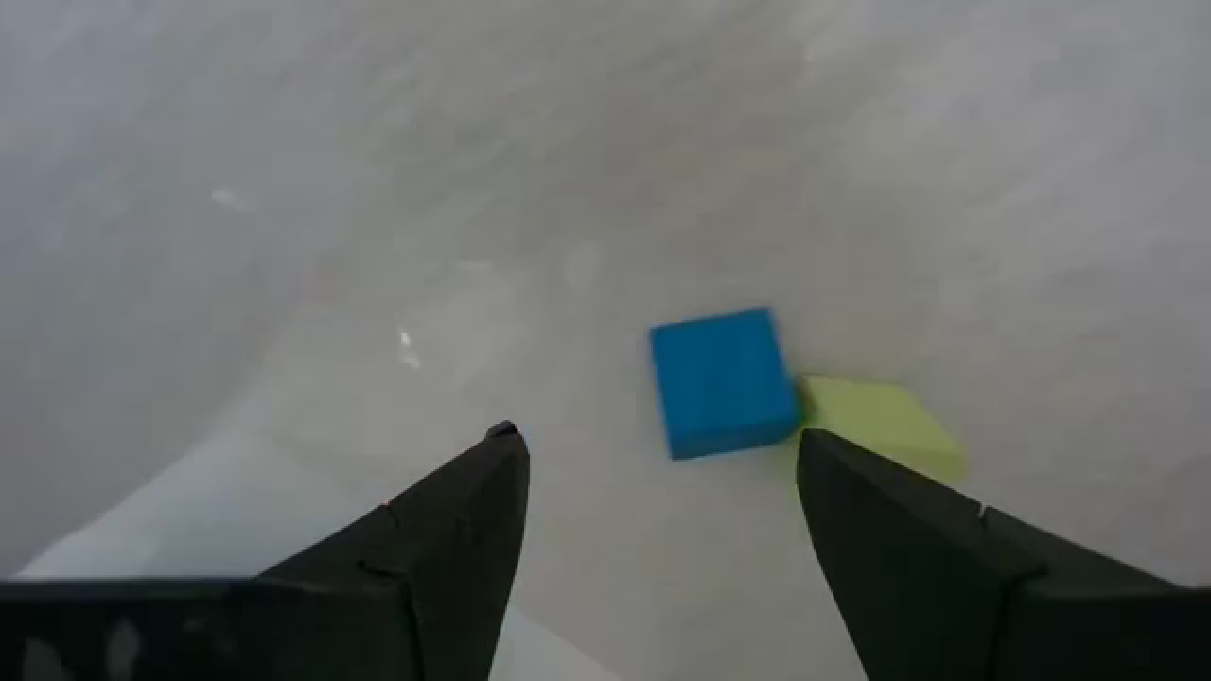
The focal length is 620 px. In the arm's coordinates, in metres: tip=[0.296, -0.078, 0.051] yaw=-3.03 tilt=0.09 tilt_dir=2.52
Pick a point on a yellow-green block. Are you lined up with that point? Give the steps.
Yellow-green block: pixel (880, 426)
Where the gripper would land: (640, 352)
Offset right in the image ~ 0.054 m
Offset up in the image ~ -0.012 m
Image right, in the arm's axes = (cos(yaw), sin(yaw)) = (cos(-3.03), sin(-3.03)) = (-0.994, -0.111)
Image up, in the arm's axes = (-sin(yaw), cos(yaw)) = (0.111, -0.994)
Move = offset right * image right + offset up * image up = 0.054 * (-0.994, -0.111) + (-0.012) * (0.111, -0.994) = (-0.055, 0.006) m
New position = tip + move = (0.296, -0.078) + (-0.055, 0.006) = (0.241, -0.072) m
Length of the move = sqrt((-0.055)**2 + 0.006**2) = 0.055 m
Lined up (within 0.02 m)? 0.055 >= 0.02, so no
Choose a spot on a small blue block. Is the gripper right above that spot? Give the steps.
Small blue block: pixel (721, 383)
Where the gripper would land: (640, 352)
Offset right in the image ~ 0.018 m
Offset up in the image ~ -0.003 m
Image right, in the arm's axes = (cos(yaw), sin(yaw)) = (cos(-3.03), sin(-3.03)) = (-0.994, -0.111)
Image up, in the arm's axes = (-sin(yaw), cos(yaw)) = (0.111, -0.994)
Move = offset right * image right + offset up * image up = 0.018 * (-0.994, -0.111) + (-0.003) * (0.111, -0.994) = (-0.018, 0.001) m
New position = tip + move = (0.296, -0.078) + (-0.018, 0.001) = (0.278, -0.077) m
Length of the move = sqrt((-0.018)**2 + 0.001**2) = 0.018 m
Lined up (within 0.02 m)? 0.018 < 0.02, so yes
